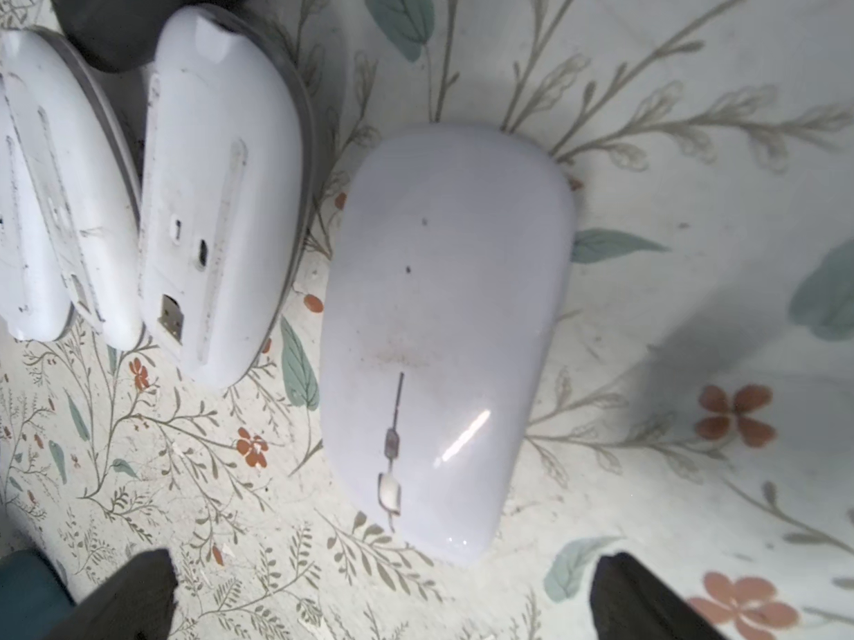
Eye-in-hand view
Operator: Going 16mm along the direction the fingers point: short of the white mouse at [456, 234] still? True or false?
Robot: True
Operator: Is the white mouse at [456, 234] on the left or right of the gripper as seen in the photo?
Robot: Right, judging by the image.
